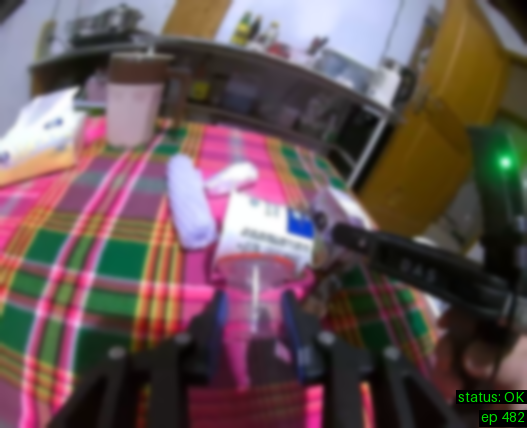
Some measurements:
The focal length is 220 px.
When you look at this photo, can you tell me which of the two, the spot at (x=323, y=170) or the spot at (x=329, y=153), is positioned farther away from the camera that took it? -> spot at (x=329, y=153)
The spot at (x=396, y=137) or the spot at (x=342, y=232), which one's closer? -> spot at (x=342, y=232)
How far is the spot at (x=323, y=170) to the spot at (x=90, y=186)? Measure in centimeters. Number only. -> 38
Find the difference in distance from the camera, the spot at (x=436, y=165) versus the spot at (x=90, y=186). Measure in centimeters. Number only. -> 85
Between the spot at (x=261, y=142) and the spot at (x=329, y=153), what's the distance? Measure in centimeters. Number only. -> 103
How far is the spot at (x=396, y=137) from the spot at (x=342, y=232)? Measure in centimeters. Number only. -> 103
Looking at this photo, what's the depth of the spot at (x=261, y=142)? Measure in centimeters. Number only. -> 40
